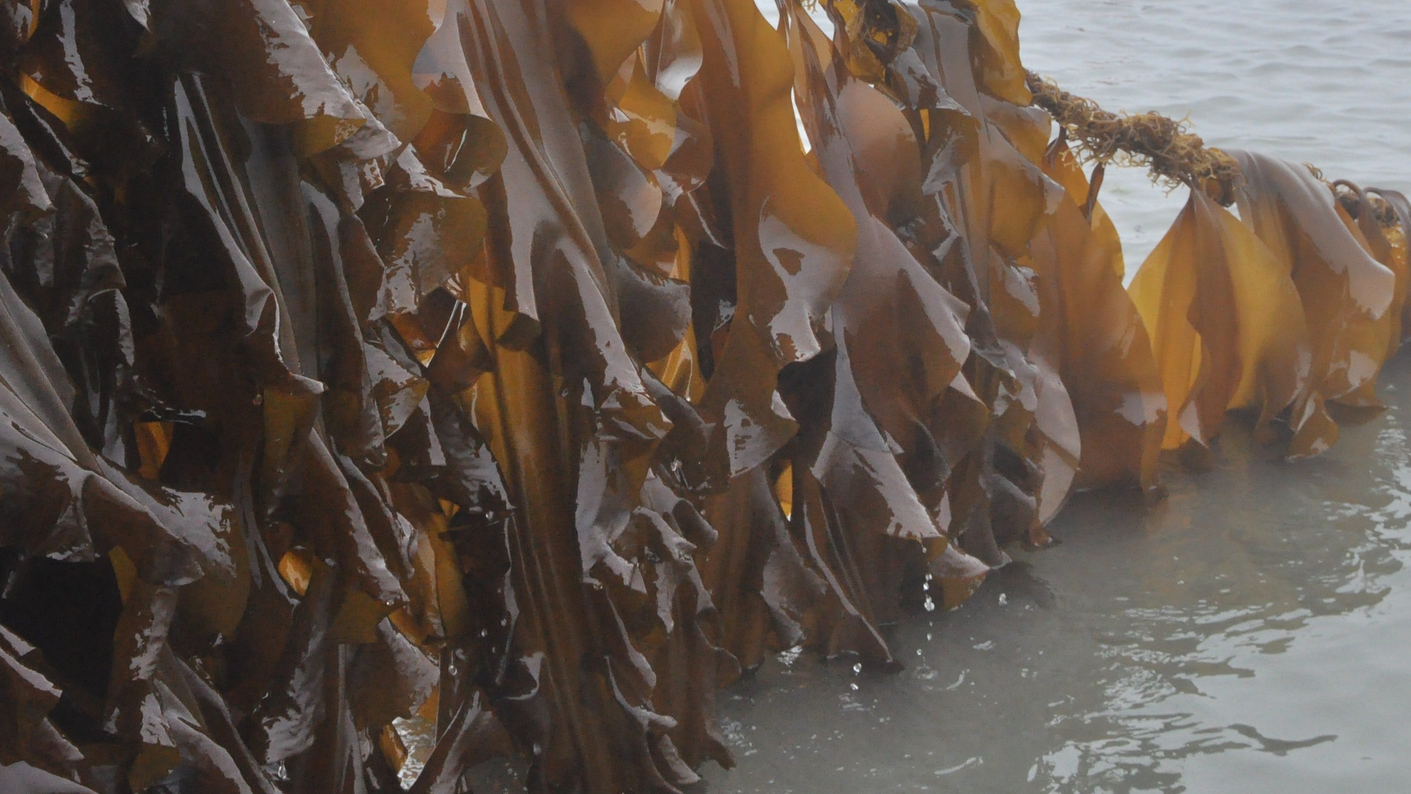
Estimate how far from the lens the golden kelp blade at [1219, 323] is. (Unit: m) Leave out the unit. 3.47
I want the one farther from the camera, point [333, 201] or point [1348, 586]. point [1348, 586]
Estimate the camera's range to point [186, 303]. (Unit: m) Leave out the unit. 2.29
